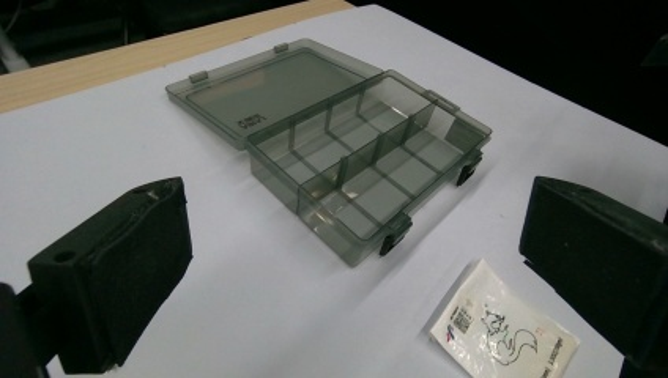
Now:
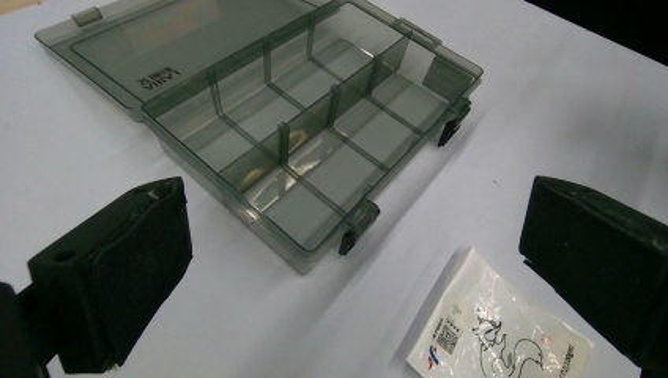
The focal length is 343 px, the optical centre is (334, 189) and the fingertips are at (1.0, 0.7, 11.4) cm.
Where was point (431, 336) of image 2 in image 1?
[449, 317]
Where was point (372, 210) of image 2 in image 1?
[406, 222]
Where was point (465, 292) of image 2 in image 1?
[476, 290]
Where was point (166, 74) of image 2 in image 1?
[256, 119]
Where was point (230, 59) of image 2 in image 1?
[307, 110]
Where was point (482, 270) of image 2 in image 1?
[490, 276]
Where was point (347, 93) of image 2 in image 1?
[387, 141]
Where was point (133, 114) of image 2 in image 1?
[236, 143]
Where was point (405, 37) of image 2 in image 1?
[432, 103]
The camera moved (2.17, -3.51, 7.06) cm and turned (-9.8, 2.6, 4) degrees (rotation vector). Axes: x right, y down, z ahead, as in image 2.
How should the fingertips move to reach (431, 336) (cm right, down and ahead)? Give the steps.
In image 1: (449, 317)
Lens distortion: small
With the camera's turn undone = (449, 317) rotated by (9.8, -2.6, -4) degrees = (433, 245)
Parallax in y = 245 - 336 = -91 px
Pixels from centre = 245 - 189 = 56 px
Depth = (focal length * move down - pixels from centre * move ahead) / parallax = (343 * (-3.51) - 56 * 7.06) / (-91) = (-1203.93 - 395.36) / (-91) = -1599.29 / (-91) = 17.6 cm
Right of the camera = (x - centre x) * depth / focal length = (431 - 334) * 17.6 / 343 = 5.0 cm
Down from the camera = (y - centre y) * depth / focal length = (336 - 189) * 17.6 / 343 = 7.5 cm
From the fingertips = (right, down, depth) - fingertips = (5.0, 7.5, 17.6) - (1.0, 0.7, 11.4) = (4.0, 6.8, 6.2) cm
Would the fingertips close on that exact spot? no
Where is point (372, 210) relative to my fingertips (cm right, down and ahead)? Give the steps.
In image 1: (406, 222)
Lens distortion: small
With the camera's turn undone = (406, 222) rotated by (9.8, -2.6, -4) degrees = (390, 159)
Parallax in y = 159 - 210 = -51 px
Pixels from centre = 159 - 189 = -30 px
Depth = (focal length * move down - pixels from centre * move ahead) / parallax = (343 * (-3.51) - (-30) * 7.06) / (-51) = (-1203.93 - (-211.8)) / (-51) = -992.13 / (-51) = 19.5 cm
Right of the camera = (x - centre x) * depth / focal length = (372 - 334) * 19.5 / 343 = 2.2 cm
Down from the camera = (y - centre y) * depth / focal length = (210 - 189) * 19.5 / 343 = 1.2 cm
From the fingertips = (right, down, depth) - fingertips = (2.2, 1.2, 19.5) - (1.0, 0.7, 11.4) = (1.2, 0.5, 8.1) cm
Would the fingertips close on that exact spot? no
